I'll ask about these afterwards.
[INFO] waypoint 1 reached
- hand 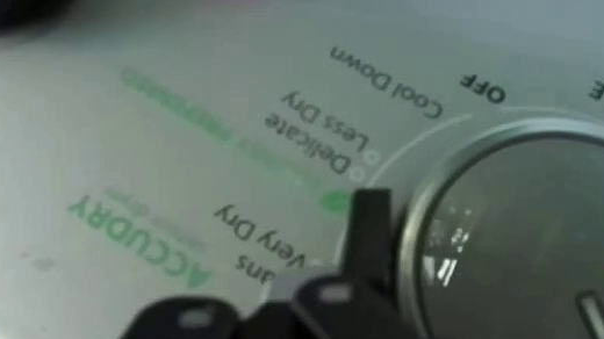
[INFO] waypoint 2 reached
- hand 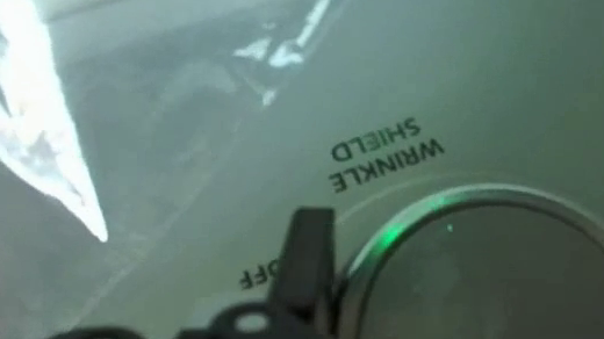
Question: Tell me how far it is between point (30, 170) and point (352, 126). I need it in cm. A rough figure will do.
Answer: 7 cm.

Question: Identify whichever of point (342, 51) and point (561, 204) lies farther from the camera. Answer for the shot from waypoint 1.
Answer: Point (342, 51).

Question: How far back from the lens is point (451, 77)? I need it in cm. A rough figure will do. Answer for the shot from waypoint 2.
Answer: 20 cm.

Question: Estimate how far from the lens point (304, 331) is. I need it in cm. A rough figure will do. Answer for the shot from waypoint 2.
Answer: 12 cm.

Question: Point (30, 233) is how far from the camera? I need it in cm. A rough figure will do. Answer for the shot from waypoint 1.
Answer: 18 cm.

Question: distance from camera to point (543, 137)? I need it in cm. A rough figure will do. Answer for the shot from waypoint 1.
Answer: 16 cm.

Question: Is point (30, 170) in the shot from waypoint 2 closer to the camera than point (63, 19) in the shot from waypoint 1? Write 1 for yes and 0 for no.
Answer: 1

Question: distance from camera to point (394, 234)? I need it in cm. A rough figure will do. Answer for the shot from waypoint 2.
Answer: 16 cm.

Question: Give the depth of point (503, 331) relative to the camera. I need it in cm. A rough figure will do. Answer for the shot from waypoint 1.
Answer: 15 cm.

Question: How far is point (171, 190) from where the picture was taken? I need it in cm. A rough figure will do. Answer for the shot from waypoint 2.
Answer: 18 cm.

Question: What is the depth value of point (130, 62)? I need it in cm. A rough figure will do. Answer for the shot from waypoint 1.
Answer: 19 cm.

